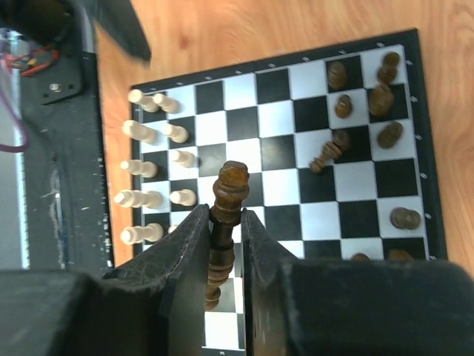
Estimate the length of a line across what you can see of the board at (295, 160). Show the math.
Real size ≈ 28.1 cm
Opposite edges: (132, 182), (433, 143)
Size in the image = sqrt((433 - 132)^2 + (182 - 143)^2) = 304 px
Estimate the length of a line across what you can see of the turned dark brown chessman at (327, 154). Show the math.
Real size ≈ 4.1 cm
Opposite edges: (314, 171), (347, 132)
Size in the image = sqrt((347 - 314)^2 + (171 - 132)^2) = 51 px
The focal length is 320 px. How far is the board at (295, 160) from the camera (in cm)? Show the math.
Depth = focal length * real size / size in the image = 320 * 28.1 / 304 = 29.6 cm
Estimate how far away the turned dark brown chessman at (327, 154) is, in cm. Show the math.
Depth = focal length * real size / size in the image = 320 * 4.1 / 51 = 25.7 cm
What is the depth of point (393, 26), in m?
0.285
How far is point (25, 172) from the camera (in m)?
0.400
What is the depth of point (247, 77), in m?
0.306
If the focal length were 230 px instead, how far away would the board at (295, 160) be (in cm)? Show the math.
Depth = focal length * real size / size in the image = 230 * 28.1 / 304 = 21.3 cm
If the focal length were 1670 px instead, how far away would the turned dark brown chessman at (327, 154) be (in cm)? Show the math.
Depth = focal length * real size / size in the image = 1670 * 4.1 / 51 = 134.3 cm
